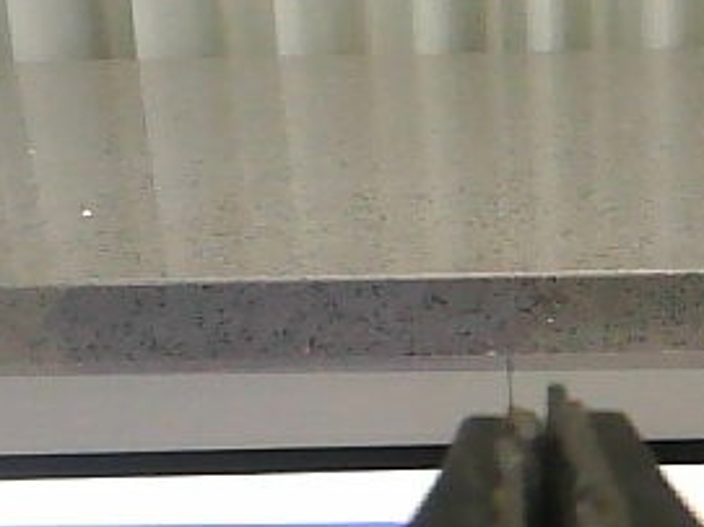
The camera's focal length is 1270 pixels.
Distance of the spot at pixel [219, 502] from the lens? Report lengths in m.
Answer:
It's 0.600 m away.
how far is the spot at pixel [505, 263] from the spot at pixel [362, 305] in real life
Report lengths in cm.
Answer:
About 6.8 cm.
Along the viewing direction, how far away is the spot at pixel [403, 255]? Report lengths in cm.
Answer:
60.9 cm, roughly.
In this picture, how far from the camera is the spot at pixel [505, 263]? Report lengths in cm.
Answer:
Close to 58.5 cm.
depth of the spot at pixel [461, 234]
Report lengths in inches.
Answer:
Somewhere near 24.9 in.
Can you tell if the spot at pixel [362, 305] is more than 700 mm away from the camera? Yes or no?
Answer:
No
